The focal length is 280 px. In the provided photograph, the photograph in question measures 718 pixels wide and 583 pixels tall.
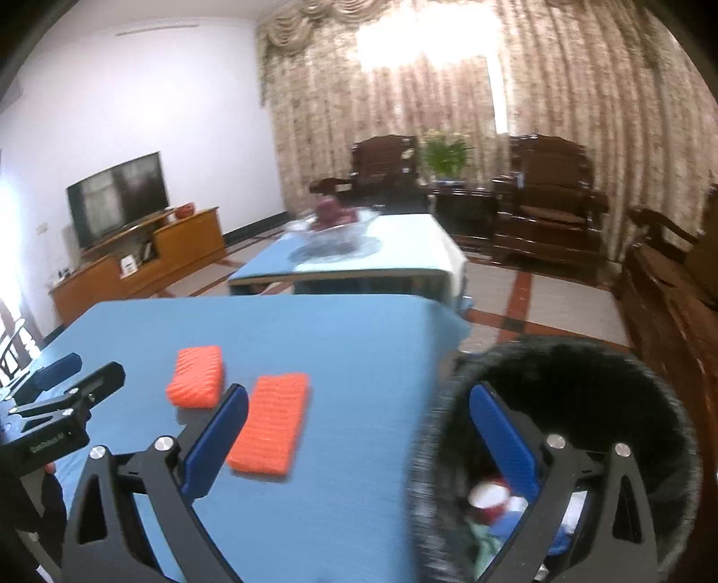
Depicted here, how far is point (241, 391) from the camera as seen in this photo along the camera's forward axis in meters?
0.10

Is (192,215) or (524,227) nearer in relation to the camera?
(524,227)

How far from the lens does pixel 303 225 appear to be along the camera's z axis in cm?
75.4

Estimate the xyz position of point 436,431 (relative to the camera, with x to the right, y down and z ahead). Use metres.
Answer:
(0.066, 0.107, 0.213)

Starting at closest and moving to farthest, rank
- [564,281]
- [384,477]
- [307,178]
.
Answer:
[384,477]
[564,281]
[307,178]

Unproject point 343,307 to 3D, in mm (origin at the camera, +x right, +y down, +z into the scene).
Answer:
(-29, 2, 484)

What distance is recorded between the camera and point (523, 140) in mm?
1733

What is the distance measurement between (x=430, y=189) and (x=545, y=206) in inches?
38.16

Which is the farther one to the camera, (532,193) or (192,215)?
(192,215)

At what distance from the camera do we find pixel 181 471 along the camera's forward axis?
0.176 ft

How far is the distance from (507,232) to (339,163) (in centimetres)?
227.3

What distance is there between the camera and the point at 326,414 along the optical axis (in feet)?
0.93

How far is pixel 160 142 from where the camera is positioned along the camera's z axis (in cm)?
210.0

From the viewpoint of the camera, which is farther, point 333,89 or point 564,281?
point 333,89

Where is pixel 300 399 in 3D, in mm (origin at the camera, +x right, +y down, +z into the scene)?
(-65, 103, 287)

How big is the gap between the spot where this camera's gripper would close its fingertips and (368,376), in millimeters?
207

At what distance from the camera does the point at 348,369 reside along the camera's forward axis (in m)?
0.34

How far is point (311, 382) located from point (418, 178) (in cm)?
268.0

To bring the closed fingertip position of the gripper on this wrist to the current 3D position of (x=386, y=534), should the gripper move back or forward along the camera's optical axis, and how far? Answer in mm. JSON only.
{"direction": "forward", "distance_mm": 32}

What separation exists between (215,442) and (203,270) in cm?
297.5

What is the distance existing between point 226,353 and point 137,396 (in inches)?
7.08

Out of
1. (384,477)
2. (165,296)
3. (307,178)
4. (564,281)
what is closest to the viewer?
(384,477)

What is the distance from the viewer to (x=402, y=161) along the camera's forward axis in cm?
240.7

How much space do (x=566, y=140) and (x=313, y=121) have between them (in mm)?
2890

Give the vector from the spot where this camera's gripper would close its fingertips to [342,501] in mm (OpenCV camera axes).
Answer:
(-16, 130, 64)

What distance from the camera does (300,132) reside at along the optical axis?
3.11 metres

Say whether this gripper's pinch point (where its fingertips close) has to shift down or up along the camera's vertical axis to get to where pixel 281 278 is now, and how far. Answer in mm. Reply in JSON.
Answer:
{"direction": "up", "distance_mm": 106}
